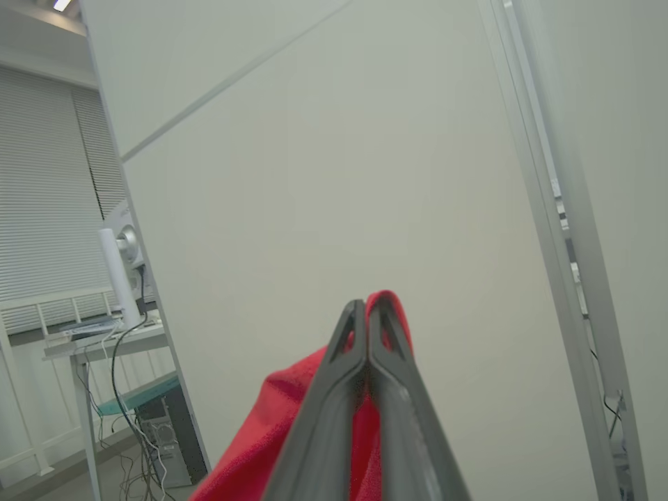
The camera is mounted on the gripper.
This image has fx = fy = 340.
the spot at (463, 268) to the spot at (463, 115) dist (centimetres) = 24.7
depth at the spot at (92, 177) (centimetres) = 201.1
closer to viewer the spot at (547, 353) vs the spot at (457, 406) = spot at (547, 353)
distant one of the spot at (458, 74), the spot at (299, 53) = spot at (299, 53)
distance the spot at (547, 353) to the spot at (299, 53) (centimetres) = 67.9
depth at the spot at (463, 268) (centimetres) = 56.1
